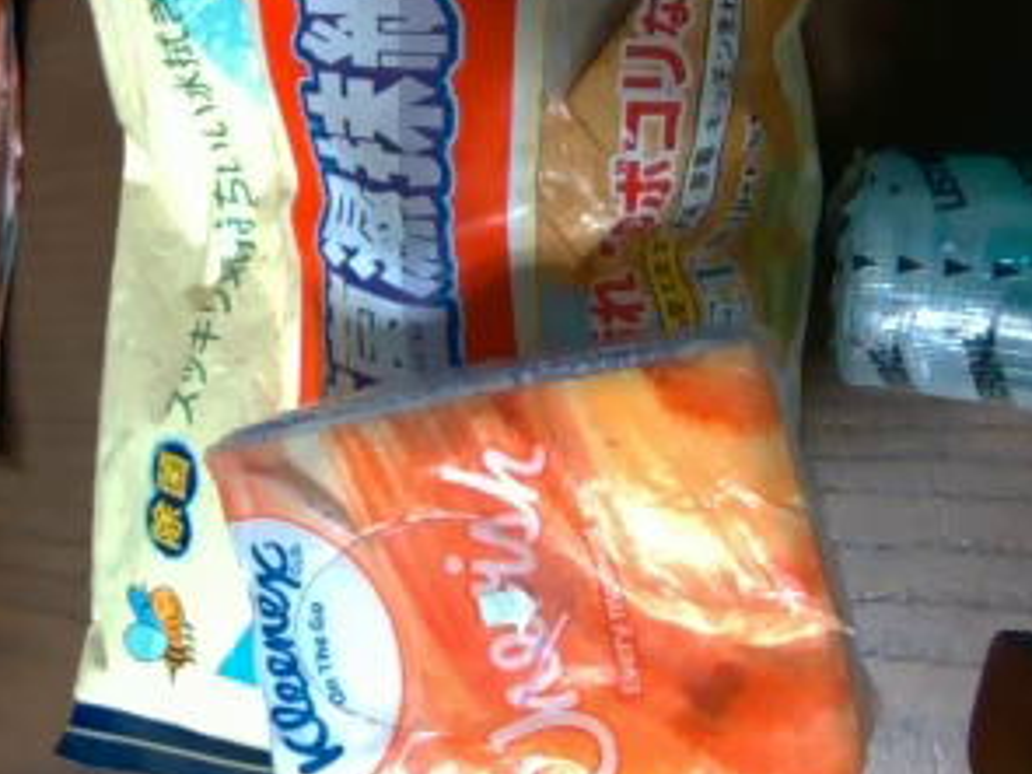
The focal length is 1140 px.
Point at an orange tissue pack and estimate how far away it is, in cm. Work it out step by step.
Location: (533, 583)
Edge pixels: (265, 669), (824, 557)
Apparent span = √((824 - 265)² + (669 - 557)²) = 570 px
Actual span ≈ 6.8 cm
Depth = focal length × actual span / apparent span = 1140 × 6.8 / 570 = 13.6 cm
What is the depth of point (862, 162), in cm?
14.8
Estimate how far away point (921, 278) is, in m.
0.138
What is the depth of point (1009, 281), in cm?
13.5
